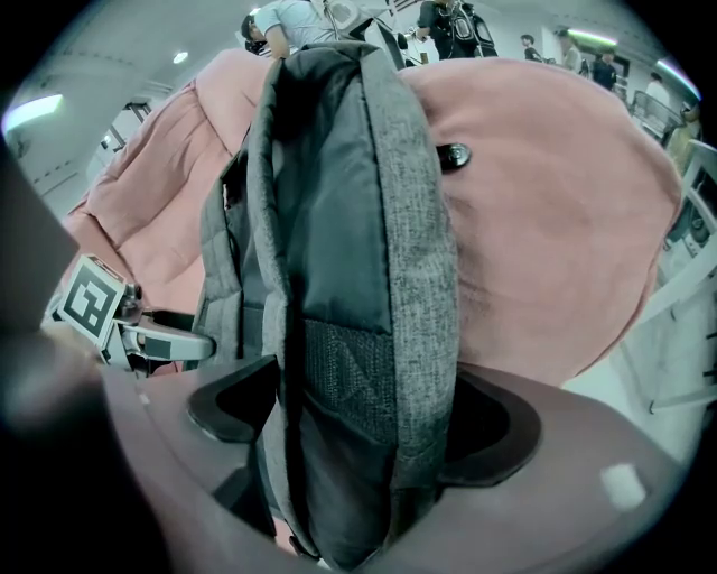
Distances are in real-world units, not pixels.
Operator: What's the straight distance from pixel <281, 280> over to pixel <219, 203>? Roughly is fine.
Robot: That's roughly 15 cm.
Operator: Distance of pixel <281, 280> from the lens? Roughly is fine.
Robot: 11 cm.
Operator: How far back from the lens is pixel <219, 203>? Roughly is fine.
Robot: That's 16 cm.
